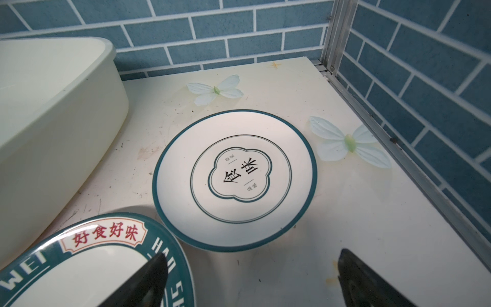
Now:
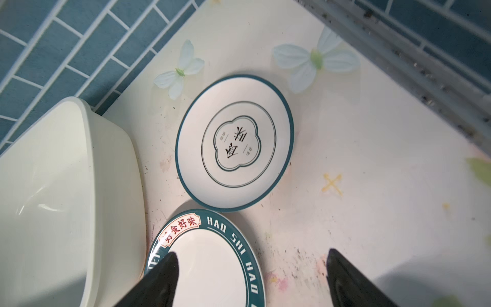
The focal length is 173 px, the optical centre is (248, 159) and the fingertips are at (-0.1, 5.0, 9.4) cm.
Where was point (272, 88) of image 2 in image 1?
[305, 143]
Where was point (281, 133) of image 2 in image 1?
[296, 187]
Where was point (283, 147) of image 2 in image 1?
[295, 202]
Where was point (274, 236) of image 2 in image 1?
out of view
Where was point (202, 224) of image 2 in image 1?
[142, 245]
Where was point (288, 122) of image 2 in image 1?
[310, 181]
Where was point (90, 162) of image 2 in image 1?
[69, 88]
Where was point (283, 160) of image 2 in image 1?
[290, 216]
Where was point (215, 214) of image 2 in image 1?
[172, 239]
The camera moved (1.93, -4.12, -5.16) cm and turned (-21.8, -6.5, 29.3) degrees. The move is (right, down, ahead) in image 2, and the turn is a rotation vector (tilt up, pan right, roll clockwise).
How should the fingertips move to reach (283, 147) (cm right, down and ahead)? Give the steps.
Same point in image 1: (295, 202)
Lens distortion: small
Without the rotation = (295, 202) rotated by (21.8, 6.5, -29.3) degrees = (316, 103)
Parallax in y = 103 - 147 = -44 px
Pixels from centre = 103 - 159 = -56 px
Depth = (focal length × move down - pixels from centre × move ahead) / parallax = (173 × (-4.12) - (-56) × (-5.16)) / (-44) = (-712.76 - 288.96) / (-44) = -1001.72 / (-44) = 22.8 cm
Right of the camera = (x - centre x) × depth / focal length = (283 - 248) × 22.8 / 173 = 4.6 cm
Down from the camera = (y - centre y) × depth / focal length = (147 - 159) × 22.8 / 173 = -1.6 cm
From the fingertips = (right, down, depth) - fingertips = (4.6, -1.6, 22.8) - (-0.1, 5.0, 9.4) = (4.7, -6.6, 13.4) cm
Is that point where the fingertips would close? no
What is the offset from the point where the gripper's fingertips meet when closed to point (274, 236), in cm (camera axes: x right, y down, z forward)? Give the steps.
Same point in image 1: out of view, so can't triangulate
Estimated depth ≈ 21.1 cm
Right of the camera ≈ 3.1 cm
Down from the camera ≈ 8.7 cm
From the fingertips = (right, down, depth) - fingertips = (3.1, 8.7, 21.1) - (-0.1, 5.0, 9.4) = (3.2, 3.7, 11.7) cm
Is that point where the fingertips would close? no
